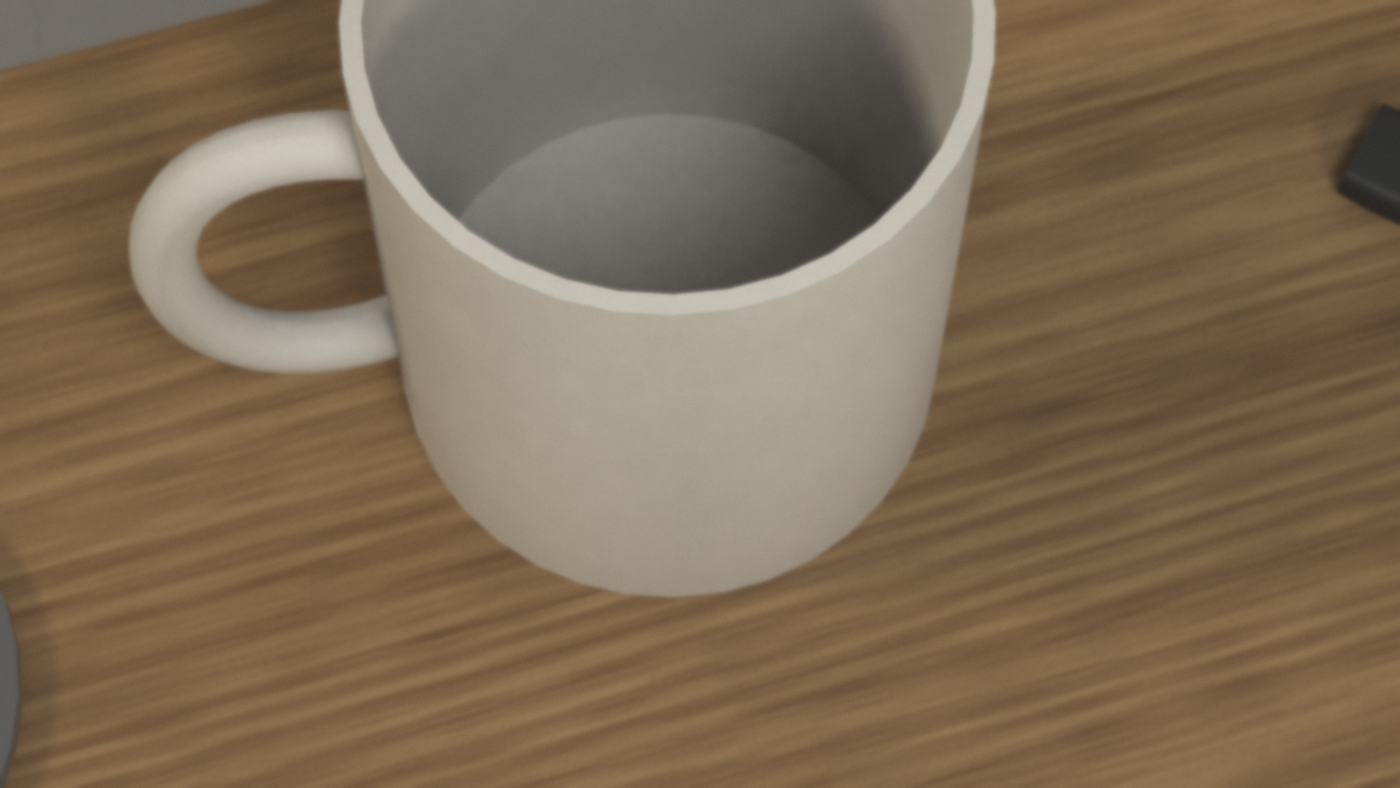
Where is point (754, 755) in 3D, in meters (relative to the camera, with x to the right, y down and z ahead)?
(0.009, 0.058, 0.514)

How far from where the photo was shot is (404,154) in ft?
1.634

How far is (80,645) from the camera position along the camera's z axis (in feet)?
1.708

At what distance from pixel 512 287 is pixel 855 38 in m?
0.103

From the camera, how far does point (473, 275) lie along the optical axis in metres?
0.432

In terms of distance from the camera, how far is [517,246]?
54.5 cm

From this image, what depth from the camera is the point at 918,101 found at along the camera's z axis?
1.634 ft

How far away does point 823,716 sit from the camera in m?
0.517

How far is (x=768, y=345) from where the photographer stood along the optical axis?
0.438m

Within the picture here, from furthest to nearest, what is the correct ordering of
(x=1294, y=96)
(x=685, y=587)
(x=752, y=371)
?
(x=1294, y=96) > (x=685, y=587) > (x=752, y=371)

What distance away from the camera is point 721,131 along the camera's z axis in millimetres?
554

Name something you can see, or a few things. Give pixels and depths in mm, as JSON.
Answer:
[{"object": "mug", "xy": [627, 200], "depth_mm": 549}]

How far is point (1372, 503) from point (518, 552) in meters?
0.142

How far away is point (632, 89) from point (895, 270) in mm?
118

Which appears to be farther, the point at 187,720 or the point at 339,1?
the point at 339,1

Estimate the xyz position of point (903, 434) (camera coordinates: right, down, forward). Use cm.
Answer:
(3.3, 0.7, 51.4)

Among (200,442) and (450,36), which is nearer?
(450,36)

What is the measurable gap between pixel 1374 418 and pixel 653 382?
5.99 inches
